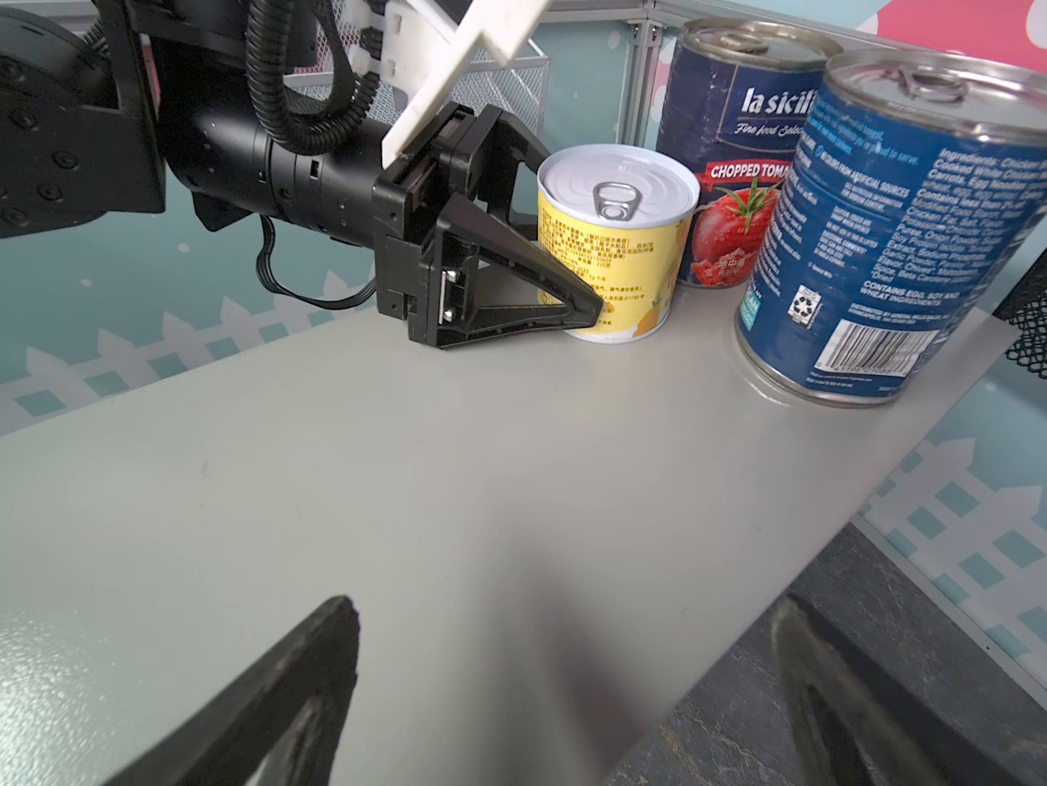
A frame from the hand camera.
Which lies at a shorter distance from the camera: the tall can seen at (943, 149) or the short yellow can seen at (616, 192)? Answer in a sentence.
Comparing the tall can seen at (943, 149) with the short yellow can seen at (616, 192), the nearer to the camera is the tall can.

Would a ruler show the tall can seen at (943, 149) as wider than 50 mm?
Yes

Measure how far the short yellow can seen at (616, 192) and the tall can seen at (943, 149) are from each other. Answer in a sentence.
A string stretched from the short yellow can seen at (616, 192) to the tall can seen at (943, 149) would measure 114 mm.

